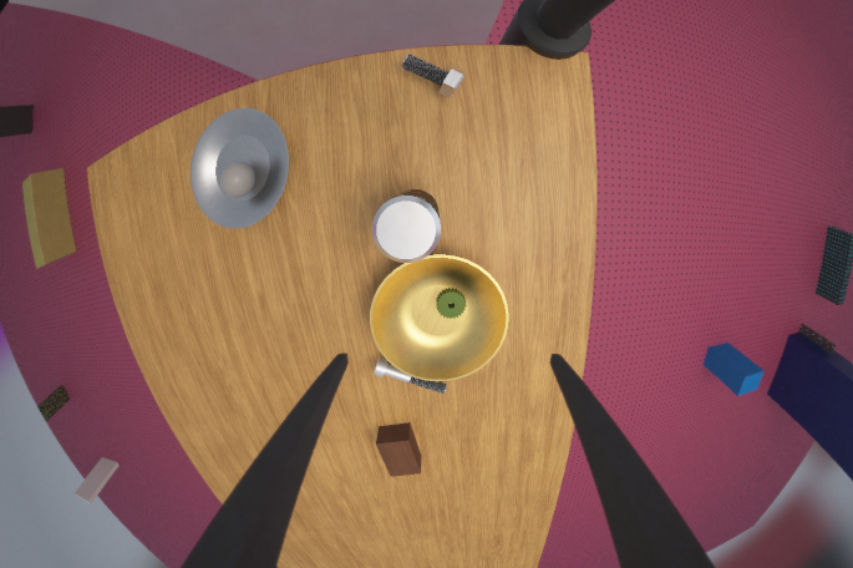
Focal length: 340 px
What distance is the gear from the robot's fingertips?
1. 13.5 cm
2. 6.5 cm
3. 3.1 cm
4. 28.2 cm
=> 4. 28.2 cm
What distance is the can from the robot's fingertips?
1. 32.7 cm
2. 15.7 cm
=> 2. 15.7 cm
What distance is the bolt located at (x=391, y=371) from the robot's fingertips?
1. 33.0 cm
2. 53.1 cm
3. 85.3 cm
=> 1. 33.0 cm
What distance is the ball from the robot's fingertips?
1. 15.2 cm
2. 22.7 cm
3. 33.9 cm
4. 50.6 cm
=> 3. 33.9 cm
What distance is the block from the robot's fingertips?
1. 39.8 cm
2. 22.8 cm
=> 1. 39.8 cm
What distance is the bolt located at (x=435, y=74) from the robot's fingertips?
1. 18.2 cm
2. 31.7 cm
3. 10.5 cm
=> 2. 31.7 cm
